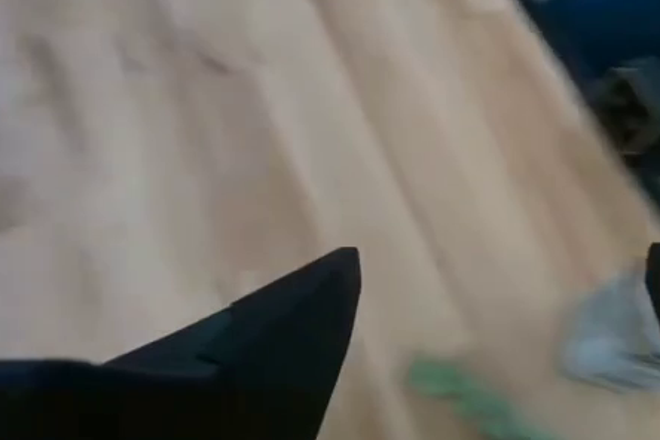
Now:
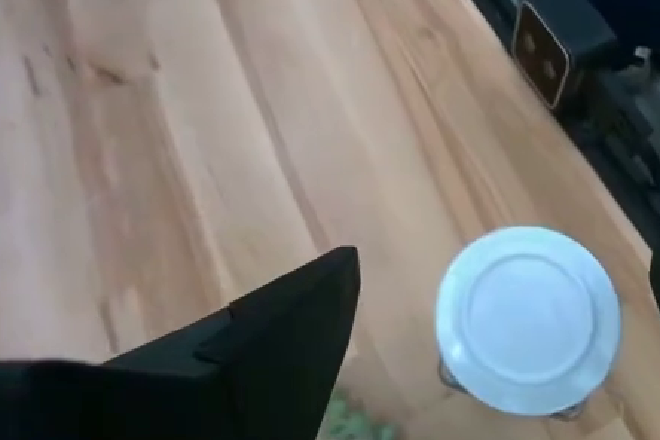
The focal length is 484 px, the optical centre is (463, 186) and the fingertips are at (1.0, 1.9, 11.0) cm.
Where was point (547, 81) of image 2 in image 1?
[625, 131]
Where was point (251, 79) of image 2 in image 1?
[357, 88]
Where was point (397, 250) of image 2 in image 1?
[497, 262]
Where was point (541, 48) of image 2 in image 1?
[629, 106]
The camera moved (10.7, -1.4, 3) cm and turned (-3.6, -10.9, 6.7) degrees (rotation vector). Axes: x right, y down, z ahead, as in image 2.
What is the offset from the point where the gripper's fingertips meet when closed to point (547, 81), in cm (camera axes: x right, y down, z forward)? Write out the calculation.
Match in image 1: (625, 131)
Lens distortion: small
With the camera's turn undone = (625, 131) rotated by (3.6, 10.9, -6.7) degrees = (728, 67)
Parallax in x = 728 - 547 = 181 px
Pixels from centre = 728 - 463 = 265 px
Depth = (focal length · move right - pixels from centre · move ahead) / parallax = (484 · 10.7 - 265 · 3) / 181 = (5178.8 - 795) / 181 = 4383.8 / 181 = 24.2 cm
Right of the camera = (x - centre x) · depth / focal length = (547 - 463) · 24.2 / 484 = 4.2 cm
Down from the camera = (y - centre y) · depth / focal length = (81 - 186) · 24.2 / 484 = -5.2 cm
Offset = (right, down, depth) - fingertips = (4.2, -5.2, 24.2) - (1.0, 1.9, 11.0) = (3.2, -7.1, 13.2) cm
Is that point where the fingertips would close? no
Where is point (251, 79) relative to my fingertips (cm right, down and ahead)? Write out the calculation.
Match in image 1: (357, 88)
Lens distortion: small
With the camera's turn undone = (357, 88) rotated by (3.6, 10.9, -6.7) degrees = (437, 66)
Parallax in x = 437 - 251 = 186 px
Pixels from centre = 437 - 463 = -26 px
Depth = (focal length · move right - pixels from centre · move ahead) / parallax = (484 · 10.7 - (-26) · 3) / 186 = (5178.8 - (-78)) / 186 = 5256.8 / 186 = 28.3 cm
Right of the camera = (x - centre x) · depth / focal length = (251 - 463) · 28.3 / 484 = -12.4 cm
Down from the camera = (y - centre y) · depth / focal length = (79 - 186) · 28.3 / 484 = -6.3 cm
Offset = (right, down, depth) - fingertips = (-12.4, -6.3, 28.3) - (1.0, 1.9, 11.0) = (-13.4, -8.2, 17.3) cm
Is that point where the fingertips would close? no
